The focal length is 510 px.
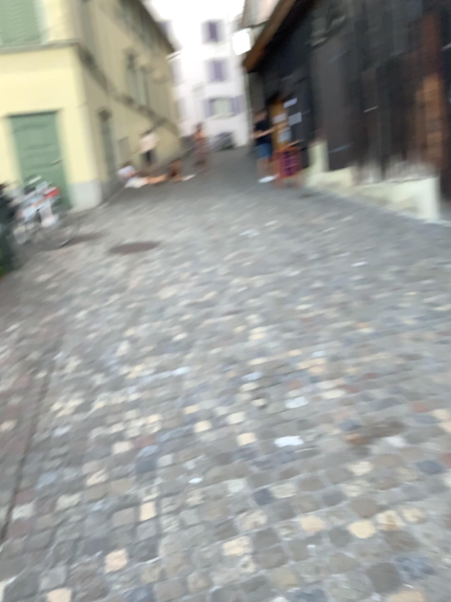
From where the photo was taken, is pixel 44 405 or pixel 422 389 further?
pixel 44 405

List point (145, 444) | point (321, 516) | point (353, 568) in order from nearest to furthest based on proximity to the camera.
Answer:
point (353, 568) < point (321, 516) < point (145, 444)

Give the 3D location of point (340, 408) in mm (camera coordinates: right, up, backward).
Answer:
(568, -527, -2534)

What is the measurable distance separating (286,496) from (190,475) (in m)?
0.43

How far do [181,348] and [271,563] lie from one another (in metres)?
2.01

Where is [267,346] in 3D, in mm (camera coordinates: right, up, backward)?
(275, -300, -3415)

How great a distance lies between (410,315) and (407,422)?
146 centimetres

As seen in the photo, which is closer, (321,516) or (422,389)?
(321,516)

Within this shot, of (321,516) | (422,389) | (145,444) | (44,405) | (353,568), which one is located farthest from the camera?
(44,405)

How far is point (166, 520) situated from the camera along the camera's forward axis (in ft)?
6.29

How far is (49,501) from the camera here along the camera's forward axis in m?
2.13

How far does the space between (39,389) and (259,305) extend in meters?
1.85

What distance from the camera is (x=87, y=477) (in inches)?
88.4

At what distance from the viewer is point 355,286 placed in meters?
4.45

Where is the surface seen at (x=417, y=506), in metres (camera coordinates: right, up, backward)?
(0.68, -0.73, -1.82)

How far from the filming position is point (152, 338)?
3785mm

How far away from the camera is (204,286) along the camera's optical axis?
498 centimetres

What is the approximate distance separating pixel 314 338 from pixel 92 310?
218 cm

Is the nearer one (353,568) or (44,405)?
(353,568)

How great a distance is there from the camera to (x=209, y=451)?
2.32 m

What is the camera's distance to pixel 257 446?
2.31 meters

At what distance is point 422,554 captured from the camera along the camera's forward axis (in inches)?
63.8

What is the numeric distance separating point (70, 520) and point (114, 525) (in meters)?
0.19
